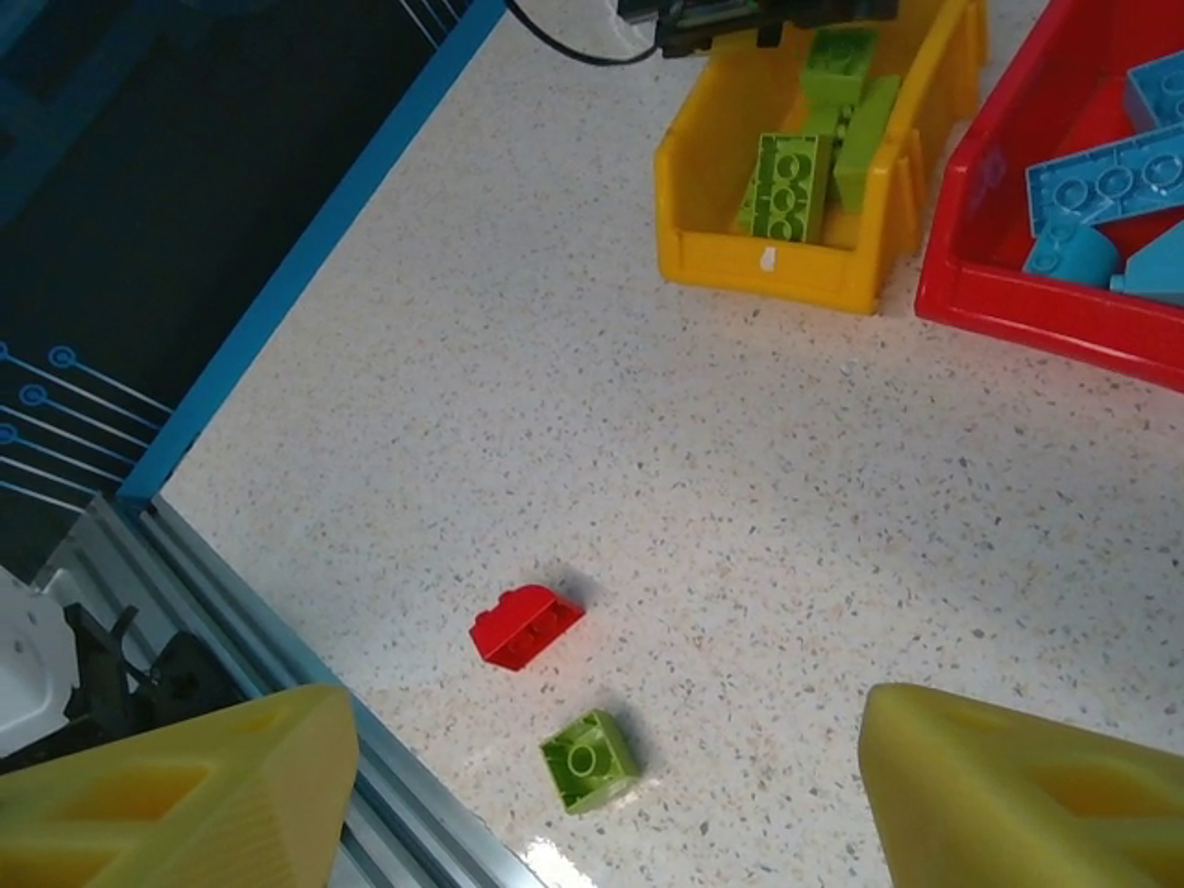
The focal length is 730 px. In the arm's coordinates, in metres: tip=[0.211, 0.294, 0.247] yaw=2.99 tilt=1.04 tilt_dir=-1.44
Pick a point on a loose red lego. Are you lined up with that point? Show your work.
Loose red lego: at (528, 626)
Going straight down, the gripper lands at: (868, 808)
Gap right in the picture ≈ -0.137 m
Gap up in the picture ≈ 0.082 m
Picture right, in the arm's axes = (cos(yaw), sin(yaw)) = (cos(2.99), sin(2.99)) = (-0.989, 0.151)
Picture up, in the arm's axes = (-sin(yaw), cos(yaw)) = (-0.151, -0.989)
Move = gap right * picture right + gap up * picture up = -0.137 * (-0.989, 0.151) + 0.082 * (-0.151, -0.989) = (0.123, -0.102) m
Target = tip + move = (0.211, 0.294) + (0.123, -0.102) = (0.334, 0.192) m
Length of the move = sqrt(0.123^2 + (-0.102)^2) = 0.160 m
Lined up (within 0.02 m)? 0.160 >= 0.02, so no
